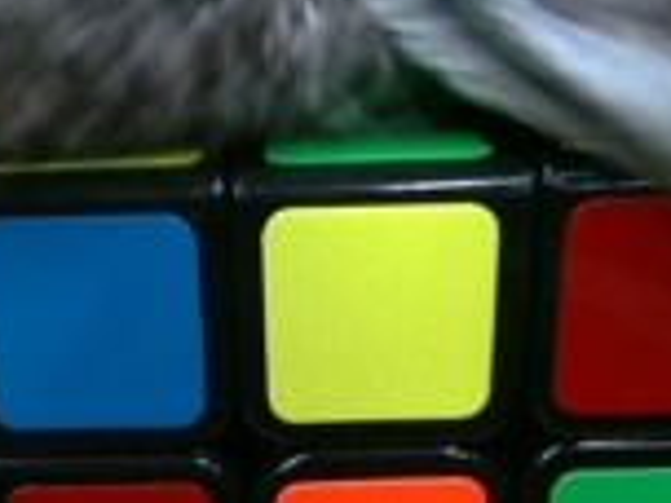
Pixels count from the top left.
depth of pixel (664, 174)
Use cm.
Answer:
7.1
Could you estimate how far pixel (289, 37) is from the camera? Use cm.
Answer:
8.6
What's the distance between pixel (602, 183) and pixel (664, 174)? Use cm.
Answer:
0.5
Are the camera and pixel (602, 183) less than 3 centimetres apart?
Answer:
no
Estimate the distance between the camera and pixel (161, 333). Use cm.
Answer:
7.0
Depth of pixel (536, 161) from the viewer? Use cm.
Answer:
7.1
What's the camera's distance to pixel (249, 412)? Use cm.
Answer:
7.2
Is it more than 14 centimetres from the camera to pixel (81, 81)?
Answer:
no
